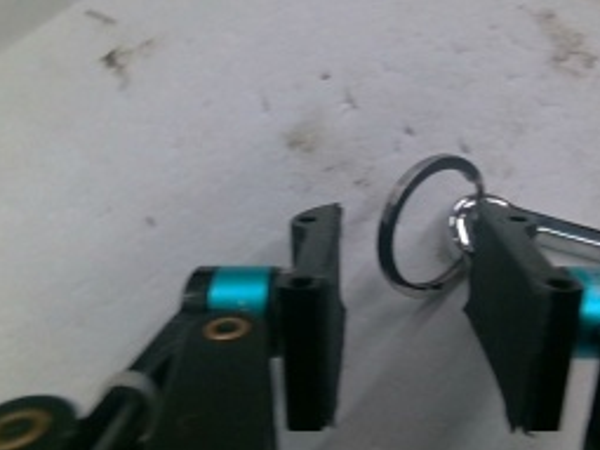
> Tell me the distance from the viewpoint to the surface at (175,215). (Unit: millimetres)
Around 120 millimetres.
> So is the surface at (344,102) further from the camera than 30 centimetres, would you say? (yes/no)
No.
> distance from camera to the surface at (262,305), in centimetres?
Around 8.0 centimetres.
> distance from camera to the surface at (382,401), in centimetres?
Around 10.4 centimetres.
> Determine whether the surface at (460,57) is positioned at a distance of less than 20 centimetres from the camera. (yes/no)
Yes.
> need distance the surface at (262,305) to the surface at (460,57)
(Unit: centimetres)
Around 9.0 centimetres.
